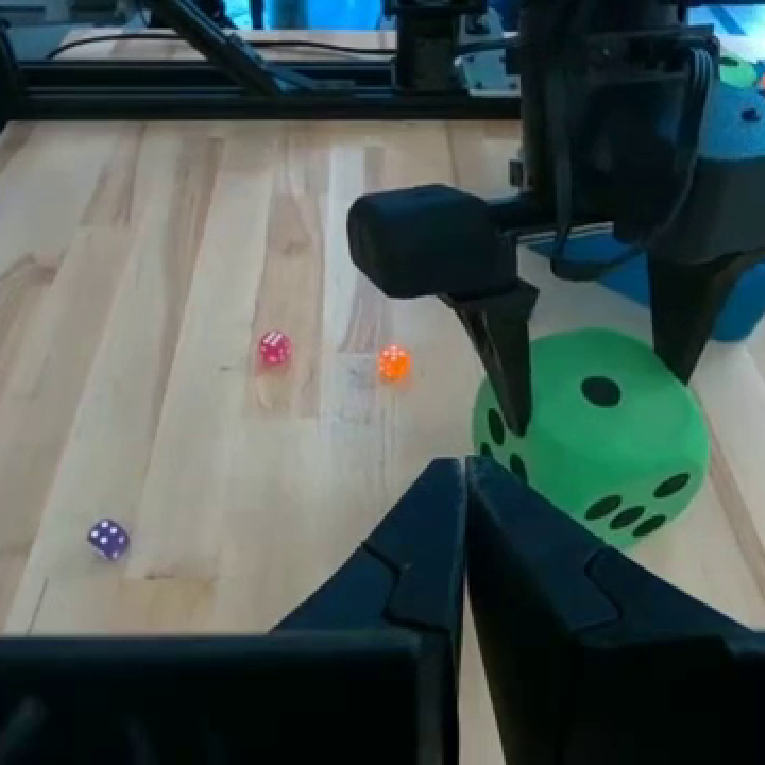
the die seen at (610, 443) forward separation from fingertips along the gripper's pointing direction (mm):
149
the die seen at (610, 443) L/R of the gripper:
right
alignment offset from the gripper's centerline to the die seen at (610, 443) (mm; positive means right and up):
67, -63
